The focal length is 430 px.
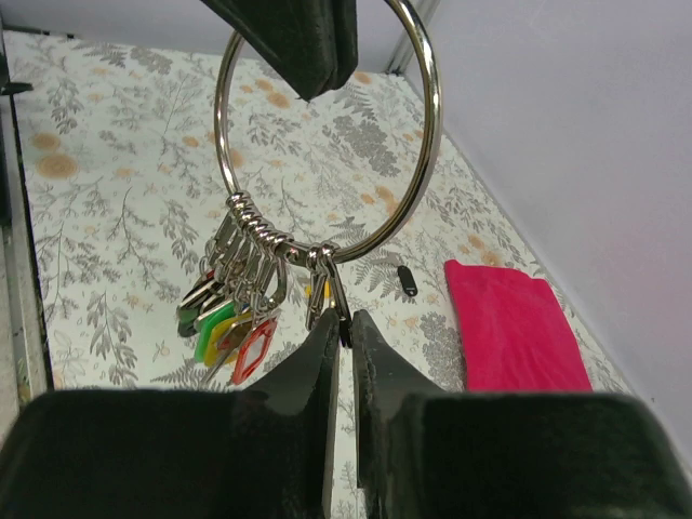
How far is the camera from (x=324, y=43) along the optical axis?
0.113m

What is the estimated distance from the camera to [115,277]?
42.6cm

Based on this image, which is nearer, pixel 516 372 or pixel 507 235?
pixel 516 372

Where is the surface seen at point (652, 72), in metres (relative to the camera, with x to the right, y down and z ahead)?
(0.421, -0.266, 0.581)

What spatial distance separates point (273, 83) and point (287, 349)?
1.604 ft

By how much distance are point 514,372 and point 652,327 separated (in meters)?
0.264

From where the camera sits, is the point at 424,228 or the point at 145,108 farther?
the point at 424,228

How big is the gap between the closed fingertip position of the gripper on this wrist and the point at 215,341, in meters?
0.065

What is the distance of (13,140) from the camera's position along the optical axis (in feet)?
1.539

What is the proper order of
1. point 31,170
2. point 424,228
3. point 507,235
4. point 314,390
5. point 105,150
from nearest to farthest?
1. point 314,390
2. point 31,170
3. point 105,150
4. point 424,228
5. point 507,235

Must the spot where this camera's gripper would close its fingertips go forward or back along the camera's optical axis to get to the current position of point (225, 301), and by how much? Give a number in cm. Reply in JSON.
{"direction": "forward", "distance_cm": 2.2}

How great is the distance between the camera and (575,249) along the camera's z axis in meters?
0.709

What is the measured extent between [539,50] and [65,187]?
733 mm

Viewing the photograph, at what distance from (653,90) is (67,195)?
0.761m

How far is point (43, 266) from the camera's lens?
40.5cm

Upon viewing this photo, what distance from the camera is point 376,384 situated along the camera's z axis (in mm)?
82

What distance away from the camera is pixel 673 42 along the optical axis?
558mm

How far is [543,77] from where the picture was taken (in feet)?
2.328

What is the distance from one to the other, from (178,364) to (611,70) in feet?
2.324

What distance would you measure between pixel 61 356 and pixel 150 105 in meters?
0.372

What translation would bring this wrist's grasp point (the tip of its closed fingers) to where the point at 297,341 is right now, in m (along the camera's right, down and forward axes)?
(-0.056, 0.066, 0.317)

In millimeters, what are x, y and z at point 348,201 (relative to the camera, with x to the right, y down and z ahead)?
(-2, -93, 630)

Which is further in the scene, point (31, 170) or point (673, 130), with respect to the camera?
point (673, 130)

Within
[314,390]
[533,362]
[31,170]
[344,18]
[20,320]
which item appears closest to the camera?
[314,390]

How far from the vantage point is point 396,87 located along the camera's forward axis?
2.934 feet

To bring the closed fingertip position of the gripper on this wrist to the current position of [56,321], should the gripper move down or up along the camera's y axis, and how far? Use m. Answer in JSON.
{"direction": "down", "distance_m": 0.034}

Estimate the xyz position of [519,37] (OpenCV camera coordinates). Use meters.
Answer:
(0.297, -0.398, 0.733)
